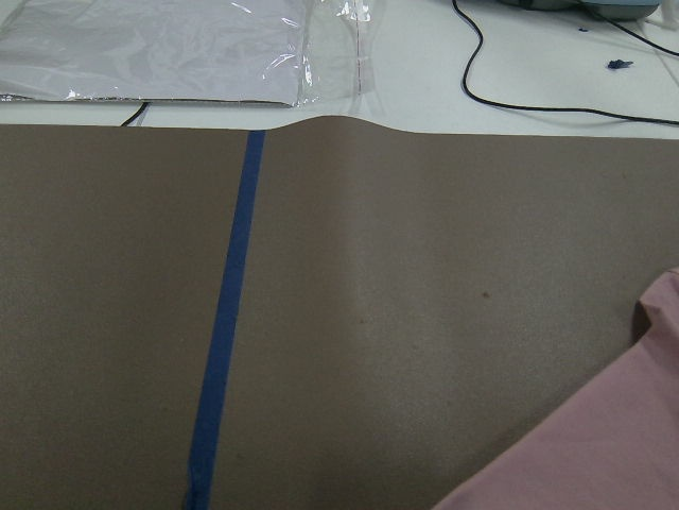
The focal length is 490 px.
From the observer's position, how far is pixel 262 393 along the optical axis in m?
0.205

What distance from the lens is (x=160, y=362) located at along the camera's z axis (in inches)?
8.36

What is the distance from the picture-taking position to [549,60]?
0.547 metres

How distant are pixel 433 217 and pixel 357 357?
0.092 metres

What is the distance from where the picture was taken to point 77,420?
0.197 m

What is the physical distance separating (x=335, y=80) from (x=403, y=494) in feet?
1.415

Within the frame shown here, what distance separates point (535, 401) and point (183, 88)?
443 millimetres

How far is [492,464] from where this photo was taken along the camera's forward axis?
18.8 cm

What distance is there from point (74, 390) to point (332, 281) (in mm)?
120

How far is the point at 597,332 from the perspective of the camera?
0.225 m

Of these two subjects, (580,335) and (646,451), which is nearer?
(646,451)

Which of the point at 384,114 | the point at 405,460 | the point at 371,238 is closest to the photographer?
the point at 405,460

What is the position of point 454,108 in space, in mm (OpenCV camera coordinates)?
(115, -149, 493)

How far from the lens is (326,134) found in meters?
0.299

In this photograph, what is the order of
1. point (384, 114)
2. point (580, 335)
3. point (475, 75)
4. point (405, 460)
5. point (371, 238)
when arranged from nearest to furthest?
point (405, 460) < point (580, 335) < point (371, 238) < point (384, 114) < point (475, 75)

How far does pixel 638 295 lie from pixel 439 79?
0.354 metres

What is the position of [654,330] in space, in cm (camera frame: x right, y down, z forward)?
(14.3, 3.3, 22.4)

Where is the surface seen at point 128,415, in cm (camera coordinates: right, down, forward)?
(-8.5, 6.4, 19.9)

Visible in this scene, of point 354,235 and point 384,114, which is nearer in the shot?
point 354,235

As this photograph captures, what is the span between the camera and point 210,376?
20.9cm

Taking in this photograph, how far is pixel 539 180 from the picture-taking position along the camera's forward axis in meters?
0.283

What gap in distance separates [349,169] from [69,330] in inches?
6.48

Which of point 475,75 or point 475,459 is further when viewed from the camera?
point 475,75
